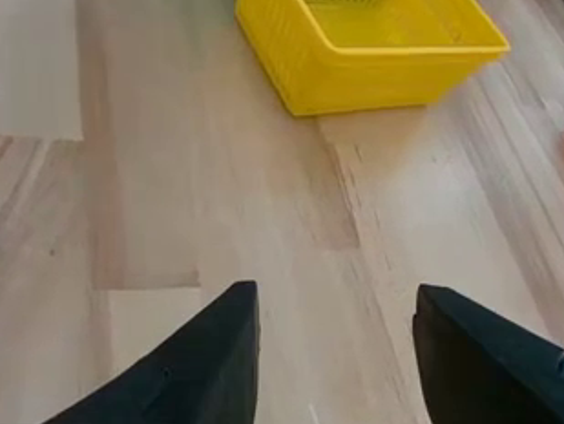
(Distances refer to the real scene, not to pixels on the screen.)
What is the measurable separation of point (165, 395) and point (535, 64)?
53.6cm

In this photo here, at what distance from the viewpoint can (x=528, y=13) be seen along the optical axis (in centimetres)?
57.8

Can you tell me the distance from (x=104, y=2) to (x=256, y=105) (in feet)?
0.352

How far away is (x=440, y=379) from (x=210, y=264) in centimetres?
19.2

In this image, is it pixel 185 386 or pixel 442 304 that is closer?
pixel 185 386

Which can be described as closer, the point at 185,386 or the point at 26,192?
the point at 185,386

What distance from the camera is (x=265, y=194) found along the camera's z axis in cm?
31.2

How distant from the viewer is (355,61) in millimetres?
317

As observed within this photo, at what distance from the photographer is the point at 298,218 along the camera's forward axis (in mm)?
311

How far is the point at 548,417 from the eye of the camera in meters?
0.063

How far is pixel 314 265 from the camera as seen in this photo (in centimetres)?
29.8

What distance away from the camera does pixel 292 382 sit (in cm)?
25.8

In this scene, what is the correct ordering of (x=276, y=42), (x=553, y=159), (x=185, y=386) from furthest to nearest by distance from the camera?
(x=553, y=159), (x=276, y=42), (x=185, y=386)

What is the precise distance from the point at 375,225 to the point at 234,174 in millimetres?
84

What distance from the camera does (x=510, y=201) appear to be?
39.3cm

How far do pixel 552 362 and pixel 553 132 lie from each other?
17.40 inches

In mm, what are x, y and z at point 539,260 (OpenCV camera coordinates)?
(162, 30, 372)

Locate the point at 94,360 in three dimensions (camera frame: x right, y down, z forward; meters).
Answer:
(-0.072, 0.057, 0.230)

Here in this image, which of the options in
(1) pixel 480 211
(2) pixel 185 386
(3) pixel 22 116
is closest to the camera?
(2) pixel 185 386

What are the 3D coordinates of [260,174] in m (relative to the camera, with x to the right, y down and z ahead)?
(-0.012, -0.020, 0.318)

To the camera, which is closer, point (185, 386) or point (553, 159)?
point (185, 386)

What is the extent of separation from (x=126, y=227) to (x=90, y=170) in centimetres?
3.4

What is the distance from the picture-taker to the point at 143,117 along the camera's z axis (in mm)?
308
